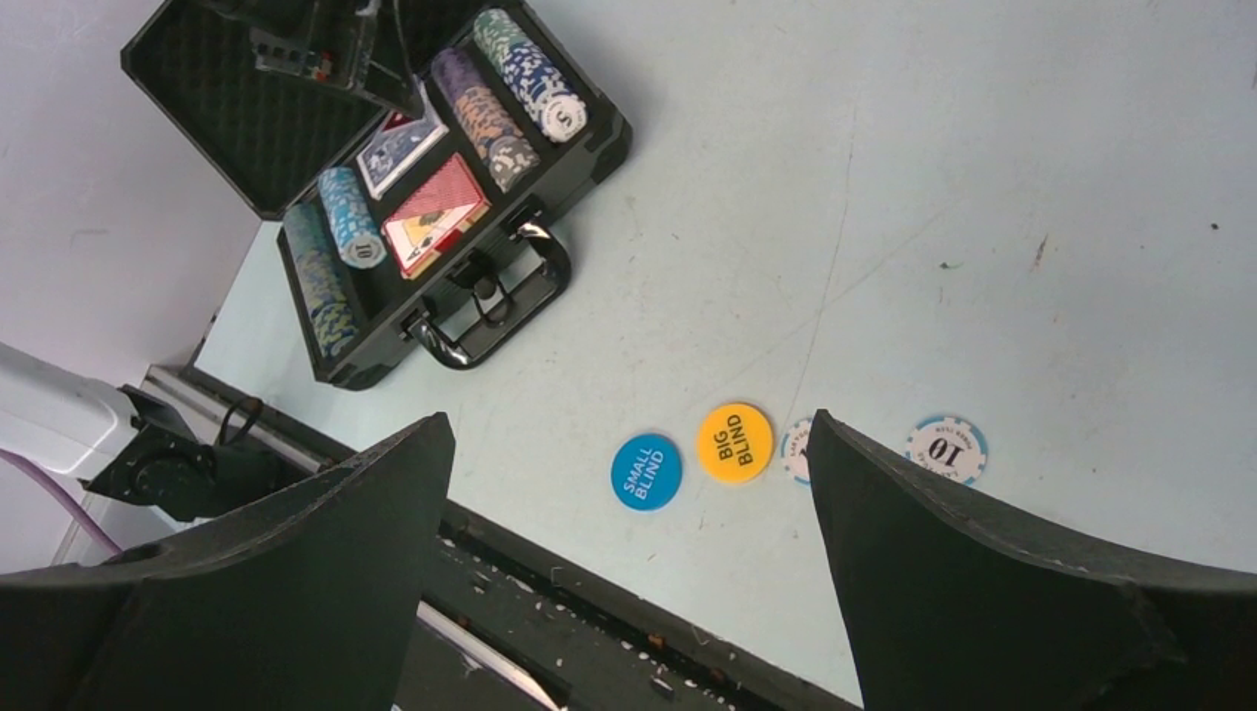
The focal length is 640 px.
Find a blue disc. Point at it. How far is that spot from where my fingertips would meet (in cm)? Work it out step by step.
Where the fingertips would meet: at (626, 428), depth ≈ 14.9 cm
Blue disc: at (648, 458), depth ≈ 42.6 cm
Ahead = object depth - fingertip depth = 42.6 - 14.9 = 27.7 cm
Right of the fingertips ≈ 1.1 cm
Down from the fingertips ≈ 5.1 cm
Distance = √(ahead² + right² + down²) = √(27.7² + 1.1² + 5.1²) = 28.2 cm
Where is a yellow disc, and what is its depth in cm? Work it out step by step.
Location: (735, 433)
Opposite edges: (726, 406), (744, 481)
Apparent span = √((744 - 726)² + (481 - 406)²) = 77 px
True span ≈ 4.8 cm
Distance = focal length × true span / apparent span = 640 × 4.8 / 77 = 39.9 cm
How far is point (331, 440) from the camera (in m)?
0.58
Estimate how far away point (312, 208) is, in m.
0.60
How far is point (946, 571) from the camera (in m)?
0.08
